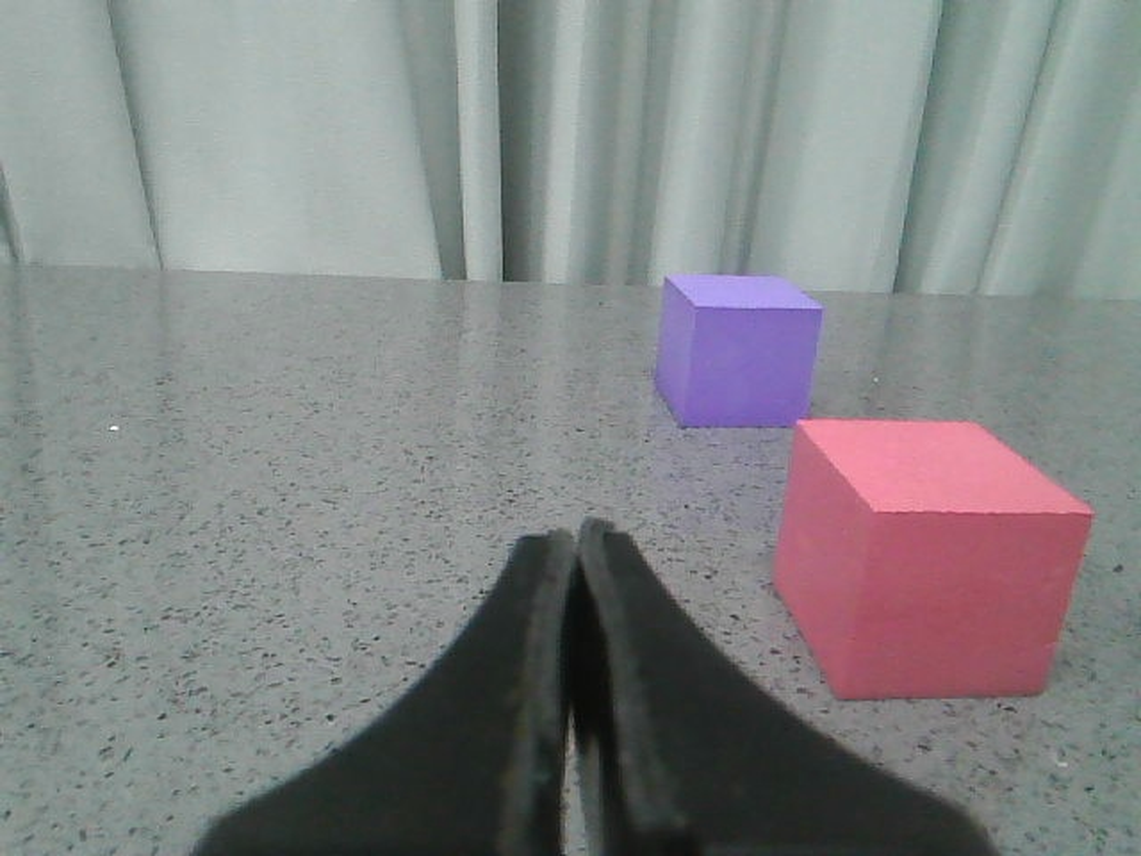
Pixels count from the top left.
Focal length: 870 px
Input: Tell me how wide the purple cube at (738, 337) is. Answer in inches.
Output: 3.1
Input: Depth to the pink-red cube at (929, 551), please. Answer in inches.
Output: 8.9
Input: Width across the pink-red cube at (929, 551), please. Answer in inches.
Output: 3.4
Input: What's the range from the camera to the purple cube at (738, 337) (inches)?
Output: 15.7
